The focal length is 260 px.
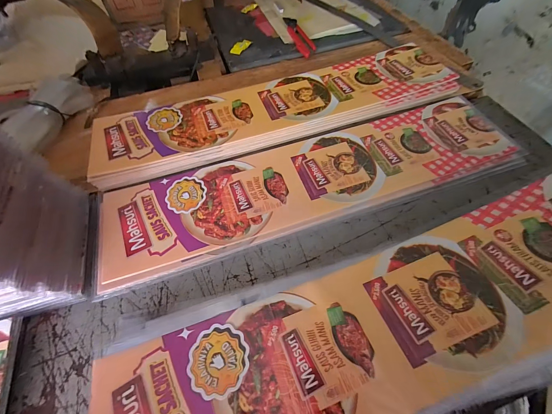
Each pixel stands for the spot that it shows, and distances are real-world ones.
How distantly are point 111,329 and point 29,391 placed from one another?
8.0 centimetres

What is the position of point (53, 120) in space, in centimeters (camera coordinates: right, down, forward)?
(-35.6, -13.8, 40.9)

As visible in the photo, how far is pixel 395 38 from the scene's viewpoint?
52.9 cm

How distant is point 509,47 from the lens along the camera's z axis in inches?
31.88

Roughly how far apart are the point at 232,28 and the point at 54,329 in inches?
25.32

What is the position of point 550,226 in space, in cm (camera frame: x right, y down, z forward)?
(27.3, 1.9, 25.5)

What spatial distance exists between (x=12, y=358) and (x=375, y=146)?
0.472 meters

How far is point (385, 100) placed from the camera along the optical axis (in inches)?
15.28

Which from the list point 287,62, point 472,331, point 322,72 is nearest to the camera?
point 472,331

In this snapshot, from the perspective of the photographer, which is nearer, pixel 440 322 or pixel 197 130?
pixel 440 322

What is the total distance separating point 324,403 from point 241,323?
0.093m

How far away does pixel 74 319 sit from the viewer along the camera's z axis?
0.274 m

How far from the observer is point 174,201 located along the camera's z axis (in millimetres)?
335

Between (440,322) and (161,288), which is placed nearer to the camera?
(440,322)

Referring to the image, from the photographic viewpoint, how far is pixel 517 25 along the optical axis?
780 millimetres

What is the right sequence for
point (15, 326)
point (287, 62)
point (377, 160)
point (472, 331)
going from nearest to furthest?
point (472, 331)
point (15, 326)
point (377, 160)
point (287, 62)

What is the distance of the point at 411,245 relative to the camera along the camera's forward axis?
274 mm

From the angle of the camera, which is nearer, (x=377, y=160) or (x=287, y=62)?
(x=377, y=160)

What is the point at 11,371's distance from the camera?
231 mm

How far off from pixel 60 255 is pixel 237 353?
0.213 meters

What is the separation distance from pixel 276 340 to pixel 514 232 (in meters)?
0.262

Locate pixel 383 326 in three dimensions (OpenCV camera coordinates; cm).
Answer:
(9.8, 10.9, 23.3)

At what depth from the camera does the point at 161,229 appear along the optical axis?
31.5 cm
